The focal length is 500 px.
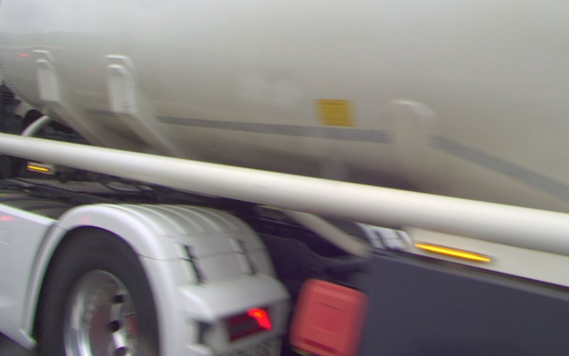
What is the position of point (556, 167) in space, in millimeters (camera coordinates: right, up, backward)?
(839, 33, -1431)

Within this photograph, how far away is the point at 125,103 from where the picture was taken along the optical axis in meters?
3.03

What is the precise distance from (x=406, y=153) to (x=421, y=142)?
128 mm

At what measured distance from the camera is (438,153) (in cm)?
170

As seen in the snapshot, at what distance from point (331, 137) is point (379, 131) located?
0.21 meters

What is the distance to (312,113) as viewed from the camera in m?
2.11

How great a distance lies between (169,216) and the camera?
13.9 ft

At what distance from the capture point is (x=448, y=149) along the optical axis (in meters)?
1.83

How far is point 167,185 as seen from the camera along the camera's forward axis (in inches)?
98.7

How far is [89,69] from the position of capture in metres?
3.03

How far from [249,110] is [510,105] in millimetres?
1246

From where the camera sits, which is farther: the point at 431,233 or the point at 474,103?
the point at 431,233

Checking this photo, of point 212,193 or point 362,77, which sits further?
point 212,193

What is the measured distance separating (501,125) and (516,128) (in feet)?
0.21

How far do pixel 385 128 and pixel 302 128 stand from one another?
0.51 m

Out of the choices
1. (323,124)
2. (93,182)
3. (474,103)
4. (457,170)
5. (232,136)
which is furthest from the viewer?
(93,182)

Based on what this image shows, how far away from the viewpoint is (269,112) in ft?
7.46

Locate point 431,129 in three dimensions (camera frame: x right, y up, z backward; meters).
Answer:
(0.51, 0.16, -1.66)

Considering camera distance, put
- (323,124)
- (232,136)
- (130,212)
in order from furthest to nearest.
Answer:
(130,212), (232,136), (323,124)

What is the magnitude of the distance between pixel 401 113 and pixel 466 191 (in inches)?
17.1

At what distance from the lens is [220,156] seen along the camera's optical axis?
2783 millimetres

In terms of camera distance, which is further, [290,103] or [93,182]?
[93,182]

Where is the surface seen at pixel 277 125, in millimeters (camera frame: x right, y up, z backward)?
(-28, 229, -2292)
